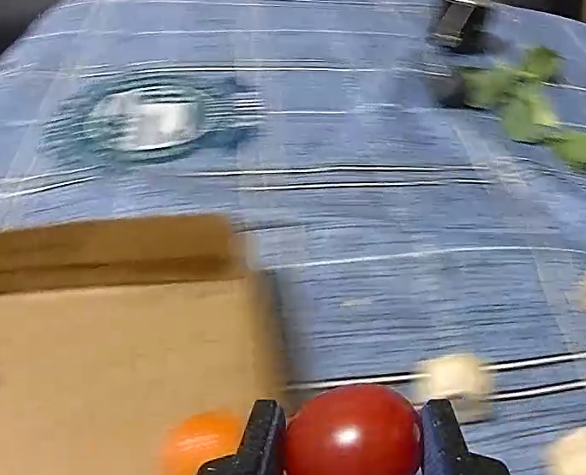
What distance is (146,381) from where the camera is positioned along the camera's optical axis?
8.47 inches

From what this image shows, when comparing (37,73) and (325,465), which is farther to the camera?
(37,73)

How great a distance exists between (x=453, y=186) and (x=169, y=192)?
0.177 meters

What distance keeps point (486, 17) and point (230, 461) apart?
494 mm

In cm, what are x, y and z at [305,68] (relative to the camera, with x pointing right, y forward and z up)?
(0.8, 42.9, 14.3)

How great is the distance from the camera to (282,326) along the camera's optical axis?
0.243 m

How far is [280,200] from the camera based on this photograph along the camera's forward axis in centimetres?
30.6

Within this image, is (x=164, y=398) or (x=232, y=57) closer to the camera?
(x=164, y=398)

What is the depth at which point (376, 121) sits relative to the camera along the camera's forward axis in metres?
0.374

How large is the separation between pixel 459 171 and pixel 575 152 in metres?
0.104

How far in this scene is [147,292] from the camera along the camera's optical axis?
251mm

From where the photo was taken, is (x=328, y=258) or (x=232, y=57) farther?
(x=232, y=57)

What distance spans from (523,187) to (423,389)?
0.620 ft

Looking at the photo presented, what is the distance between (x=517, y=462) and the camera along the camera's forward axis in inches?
7.72

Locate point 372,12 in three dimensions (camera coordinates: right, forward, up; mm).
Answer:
(81, 537, 249)

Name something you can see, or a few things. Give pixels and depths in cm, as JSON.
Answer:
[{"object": "box", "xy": [56, 387], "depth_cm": 20.8}, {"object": "tomato", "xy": [354, 447], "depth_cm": 10.2}]

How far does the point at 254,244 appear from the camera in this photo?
0.279m

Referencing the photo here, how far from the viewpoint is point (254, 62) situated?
17.13 inches
